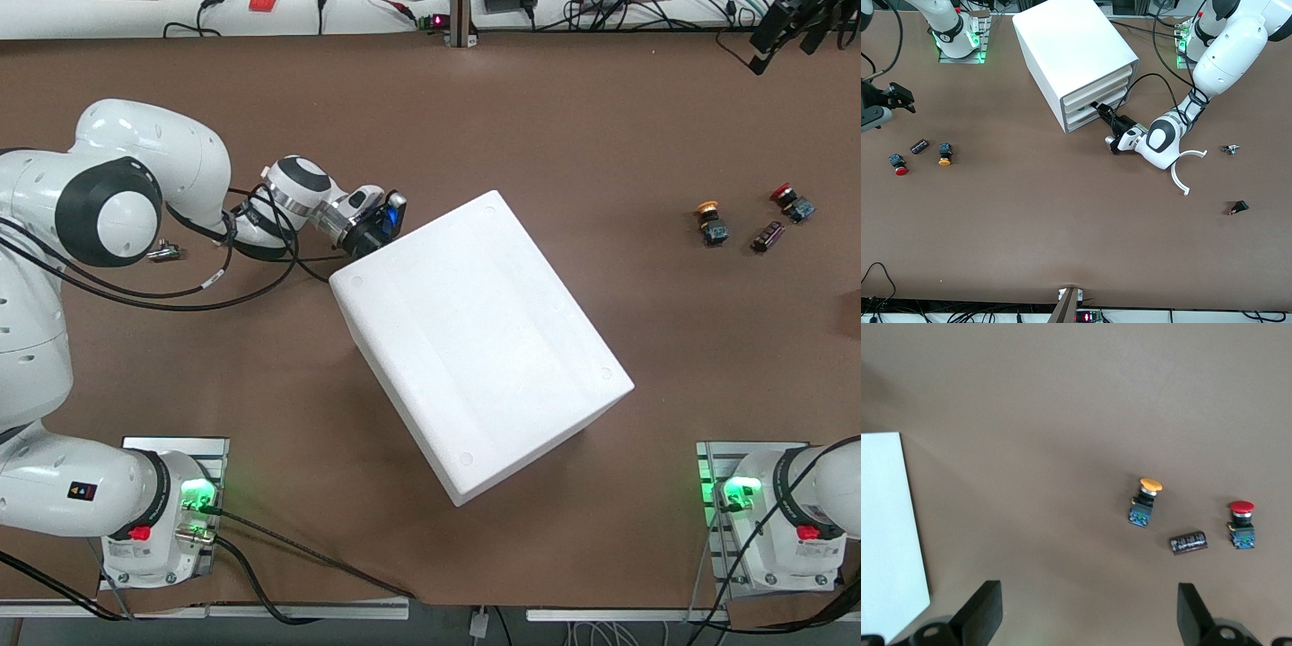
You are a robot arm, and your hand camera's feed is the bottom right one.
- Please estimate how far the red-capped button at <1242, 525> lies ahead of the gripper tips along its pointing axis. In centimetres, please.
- 34.2 centimetres or so.
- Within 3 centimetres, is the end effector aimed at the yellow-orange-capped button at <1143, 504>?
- Nope
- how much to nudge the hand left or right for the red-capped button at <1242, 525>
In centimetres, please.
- Looks like 23.6 centimetres to the right.
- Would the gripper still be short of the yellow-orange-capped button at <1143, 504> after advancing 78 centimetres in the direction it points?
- Nope
